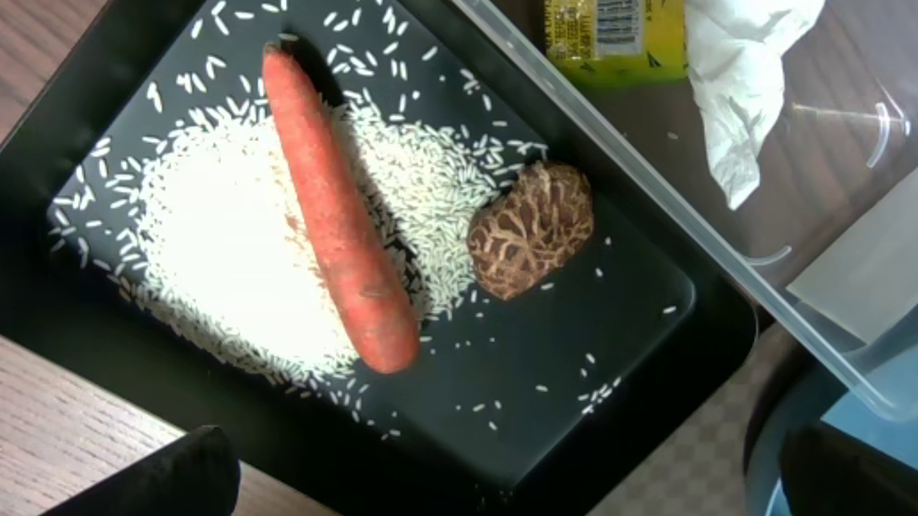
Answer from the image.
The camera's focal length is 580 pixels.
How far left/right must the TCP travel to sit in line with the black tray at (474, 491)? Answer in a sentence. Relative to the jaws, the side-to-side position of the black tray at (474, 491) is 1.9 centimeters to the left.
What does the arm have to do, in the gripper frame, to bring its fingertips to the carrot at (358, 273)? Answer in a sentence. The fingertips will meet the carrot at (358, 273) after a gripper-frame move of 5.9 centimeters to the left, 3.5 centimeters down and 12.8 centimeters forward.
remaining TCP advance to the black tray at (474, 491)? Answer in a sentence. Counting only the direction the gripper points, the black tray at (474, 491) is ahead of the jaw tips by 15.0 centimeters.
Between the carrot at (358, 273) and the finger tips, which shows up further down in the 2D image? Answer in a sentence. In the 2D image, the finger tips appear further down.
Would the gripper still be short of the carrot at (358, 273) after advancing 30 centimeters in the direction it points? no
